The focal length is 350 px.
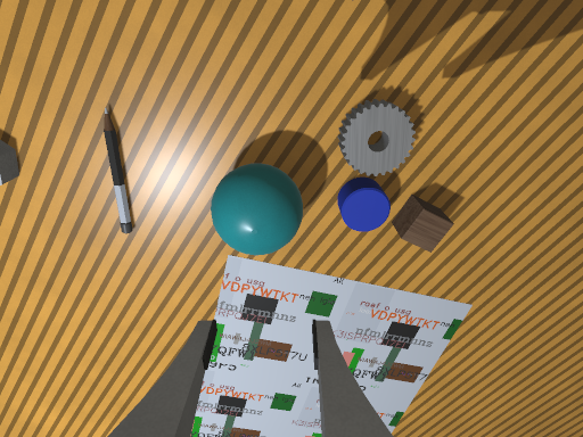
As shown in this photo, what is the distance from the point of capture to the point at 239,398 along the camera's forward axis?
348 millimetres

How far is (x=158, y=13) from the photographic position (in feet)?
0.649

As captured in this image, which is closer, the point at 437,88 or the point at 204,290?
the point at 437,88

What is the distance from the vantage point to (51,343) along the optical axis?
0.308m

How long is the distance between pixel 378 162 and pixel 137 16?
16.3 centimetres

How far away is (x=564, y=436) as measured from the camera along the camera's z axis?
391mm

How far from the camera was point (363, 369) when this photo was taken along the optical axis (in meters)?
0.333

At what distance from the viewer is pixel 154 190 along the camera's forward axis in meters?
0.246

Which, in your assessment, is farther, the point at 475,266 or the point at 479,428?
the point at 479,428

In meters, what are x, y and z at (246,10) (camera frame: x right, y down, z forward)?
(-0.025, -0.117, 0.199)

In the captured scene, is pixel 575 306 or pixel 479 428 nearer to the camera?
pixel 575 306

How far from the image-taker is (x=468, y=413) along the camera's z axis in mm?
368

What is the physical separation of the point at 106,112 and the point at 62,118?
0.032 meters

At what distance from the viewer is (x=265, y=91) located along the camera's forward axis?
21.8cm

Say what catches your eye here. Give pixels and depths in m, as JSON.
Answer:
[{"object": "ball", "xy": [256, 208], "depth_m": 0.194}, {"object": "gear", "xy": [385, 147], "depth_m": 0.220}, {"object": "cylinder", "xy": [363, 204], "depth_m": 0.231}, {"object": "pencil", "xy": [117, 173], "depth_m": 0.233}, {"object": "cube", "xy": [421, 223], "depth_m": 0.235}]

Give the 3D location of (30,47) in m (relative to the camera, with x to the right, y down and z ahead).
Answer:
(-0.151, -0.099, 0.204)

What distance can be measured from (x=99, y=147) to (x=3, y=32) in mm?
76
